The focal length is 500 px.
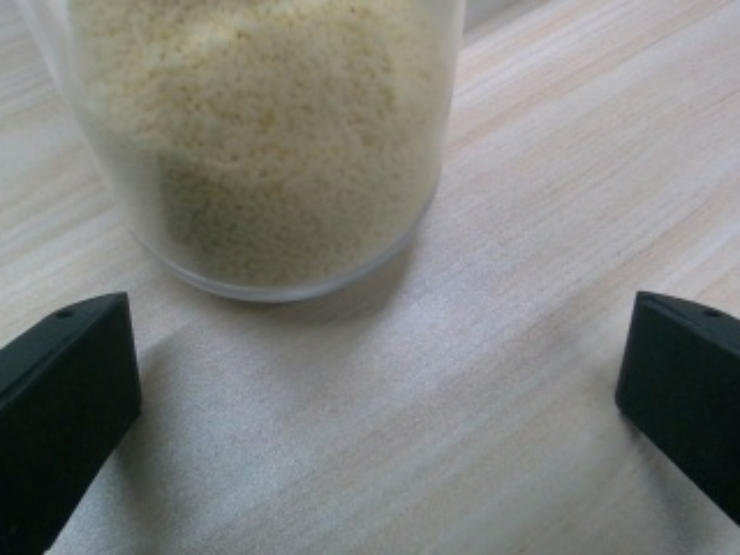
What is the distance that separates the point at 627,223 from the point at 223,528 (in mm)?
101

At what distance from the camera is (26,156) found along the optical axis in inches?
4.13

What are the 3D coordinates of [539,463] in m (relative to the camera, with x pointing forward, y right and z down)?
(0.090, 0.029, 0.032)

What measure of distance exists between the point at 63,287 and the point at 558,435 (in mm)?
97

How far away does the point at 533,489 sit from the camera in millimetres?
88

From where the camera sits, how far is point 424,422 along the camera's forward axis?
0.091 meters

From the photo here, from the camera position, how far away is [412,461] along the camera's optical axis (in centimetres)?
8.8

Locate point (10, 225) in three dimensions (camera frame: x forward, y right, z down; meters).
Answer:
(0.097, -0.074, -0.011)

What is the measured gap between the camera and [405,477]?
0.087 metres

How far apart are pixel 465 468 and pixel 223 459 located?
0.042m

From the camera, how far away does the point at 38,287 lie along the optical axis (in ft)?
0.303

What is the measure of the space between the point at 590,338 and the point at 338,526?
0.059 metres

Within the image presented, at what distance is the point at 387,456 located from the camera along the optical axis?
0.289 feet

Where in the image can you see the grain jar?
(267, 139)

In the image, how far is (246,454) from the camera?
0.282 feet
